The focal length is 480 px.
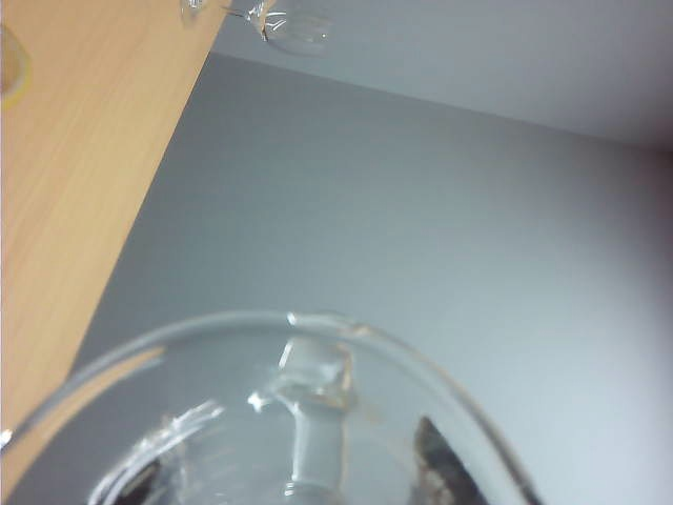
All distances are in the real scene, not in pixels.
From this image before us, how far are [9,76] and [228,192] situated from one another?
5.801ft

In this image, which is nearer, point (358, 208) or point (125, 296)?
point (125, 296)

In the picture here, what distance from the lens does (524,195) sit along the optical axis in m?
2.036

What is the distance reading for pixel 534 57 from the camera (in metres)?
2.025

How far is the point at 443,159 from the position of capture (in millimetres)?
2122

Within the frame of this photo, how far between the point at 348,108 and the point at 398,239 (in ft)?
2.521

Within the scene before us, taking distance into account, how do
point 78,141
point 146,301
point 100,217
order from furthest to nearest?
point 146,301, point 100,217, point 78,141

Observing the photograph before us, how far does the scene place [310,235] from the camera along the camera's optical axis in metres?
1.857

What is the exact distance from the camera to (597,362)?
1.649 m

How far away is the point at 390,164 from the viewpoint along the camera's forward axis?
6.834ft

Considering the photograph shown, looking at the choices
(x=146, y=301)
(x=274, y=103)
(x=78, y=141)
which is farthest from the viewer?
(x=274, y=103)

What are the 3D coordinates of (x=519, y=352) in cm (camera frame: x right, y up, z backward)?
(60.6, -34.8, -163.9)

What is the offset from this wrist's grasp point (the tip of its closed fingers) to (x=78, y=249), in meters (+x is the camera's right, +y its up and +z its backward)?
(-0.278, 0.038, -0.427)

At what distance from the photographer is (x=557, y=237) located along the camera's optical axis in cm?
192.6

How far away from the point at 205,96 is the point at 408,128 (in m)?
0.965

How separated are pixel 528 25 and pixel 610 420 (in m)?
1.497

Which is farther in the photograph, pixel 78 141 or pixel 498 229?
pixel 498 229

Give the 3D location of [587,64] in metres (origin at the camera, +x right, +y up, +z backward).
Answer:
(1.019, 0.776, -2.002)

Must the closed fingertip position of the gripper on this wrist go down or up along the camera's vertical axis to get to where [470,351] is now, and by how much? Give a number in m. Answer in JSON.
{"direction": "down", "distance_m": 0.306}

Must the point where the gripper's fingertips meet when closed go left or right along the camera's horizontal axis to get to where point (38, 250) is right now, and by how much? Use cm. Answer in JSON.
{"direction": "left", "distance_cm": 27.6}

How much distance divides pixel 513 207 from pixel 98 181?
69.34 inches

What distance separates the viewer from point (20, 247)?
1.387 ft

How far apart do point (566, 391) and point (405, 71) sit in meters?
1.520

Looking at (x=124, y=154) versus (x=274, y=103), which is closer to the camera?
(x=124, y=154)

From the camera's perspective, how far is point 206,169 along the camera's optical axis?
200.8cm

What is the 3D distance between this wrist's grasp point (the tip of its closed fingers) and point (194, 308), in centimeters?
165.7

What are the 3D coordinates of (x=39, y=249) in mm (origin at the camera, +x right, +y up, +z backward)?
(-285, 1, -452)
